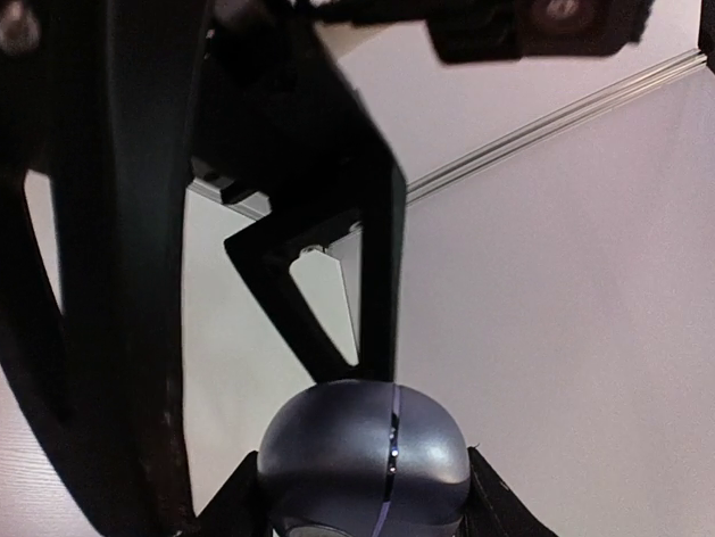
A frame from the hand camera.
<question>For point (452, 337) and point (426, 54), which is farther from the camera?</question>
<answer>Out of point (452, 337) and point (426, 54), the one further from the camera is point (452, 337).</answer>
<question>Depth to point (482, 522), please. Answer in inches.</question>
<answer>The distance between the lens and point (482, 522) is 2.6 inches.</answer>
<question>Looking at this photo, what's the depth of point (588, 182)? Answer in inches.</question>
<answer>In camera coordinates, point (588, 182) has a depth of 24.1 inches.</answer>
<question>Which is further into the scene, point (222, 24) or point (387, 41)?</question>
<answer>From the camera's viewpoint, the farther of point (222, 24) and point (387, 41) is point (387, 41).</answer>
